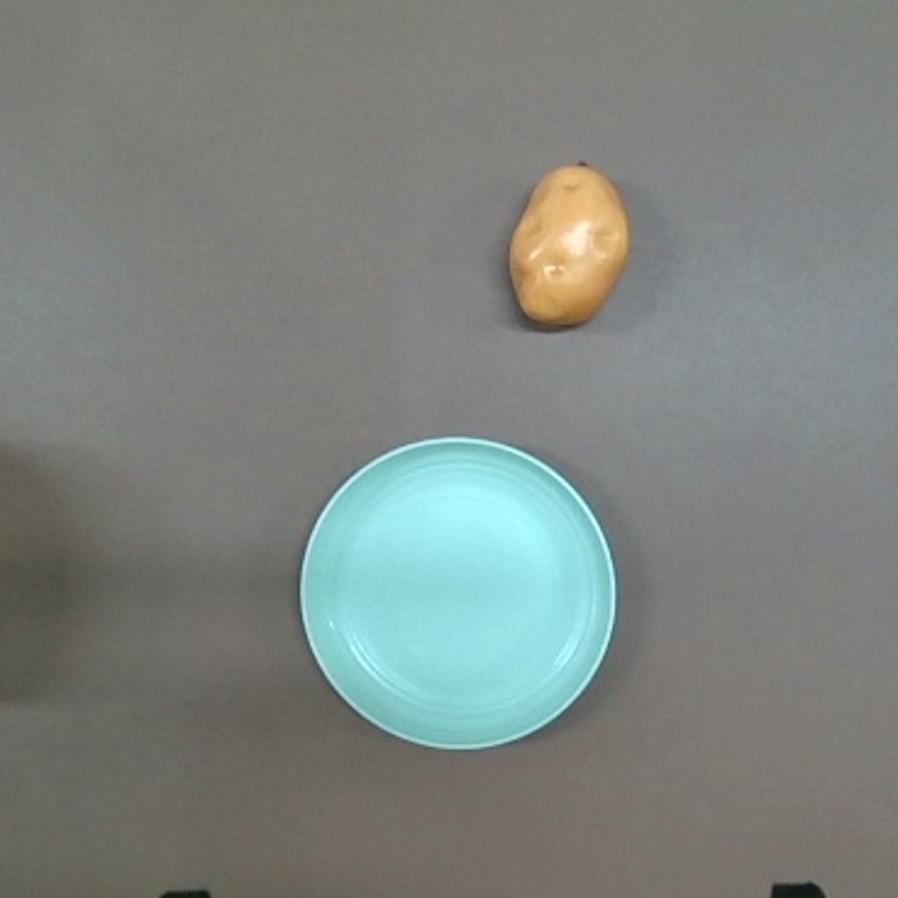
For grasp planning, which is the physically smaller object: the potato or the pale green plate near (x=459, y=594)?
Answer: potato
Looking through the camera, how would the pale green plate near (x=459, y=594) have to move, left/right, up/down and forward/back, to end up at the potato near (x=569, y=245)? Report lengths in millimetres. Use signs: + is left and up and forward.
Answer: (-70, 202, -71)
